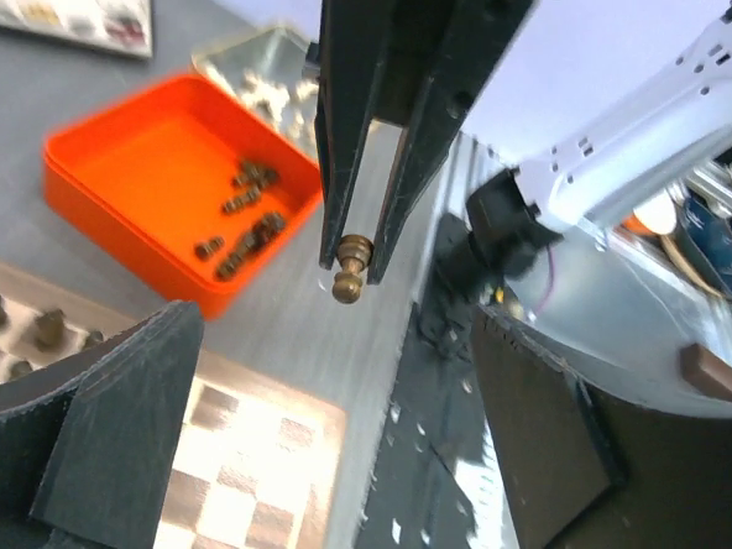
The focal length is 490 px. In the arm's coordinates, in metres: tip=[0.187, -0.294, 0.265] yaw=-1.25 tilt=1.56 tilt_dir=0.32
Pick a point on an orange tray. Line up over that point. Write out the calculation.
Orange tray: at (140, 174)
Going straight down, the gripper lands at: (194, 487)
Offset right in the picture ~ -0.097 m
Offset up in the picture ~ 0.264 m
Picture right, in the arm's axes = (cos(yaw), sin(yaw)) = (cos(-1.25), sin(-1.25)) = (0.315, -0.949)
Picture up, in the arm's axes = (-sin(yaw), cos(yaw)) = (0.949, 0.315)
Move = offset right * picture right + offset up * picture up = -0.097 * (0.315, -0.949) + 0.264 * (0.949, 0.315) = (0.220, 0.175) m
New position = tip + move = (0.187, -0.294) + (0.220, 0.175) = (0.407, -0.119) m
Distance to move = sqrt(0.220**2 + 0.175**2) = 0.281 m
Lined up to begin with (within 0.02 m)? 0.281 >= 0.02, so no
